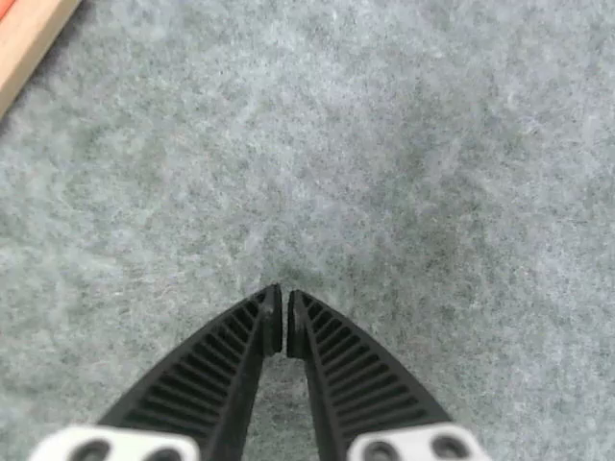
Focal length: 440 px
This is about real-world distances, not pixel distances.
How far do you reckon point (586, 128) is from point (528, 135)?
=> 2.8 centimeters
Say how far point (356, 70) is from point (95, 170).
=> 9.2 centimeters
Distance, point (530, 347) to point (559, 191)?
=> 6.0 centimeters
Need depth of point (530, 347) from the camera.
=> 15.8 centimeters
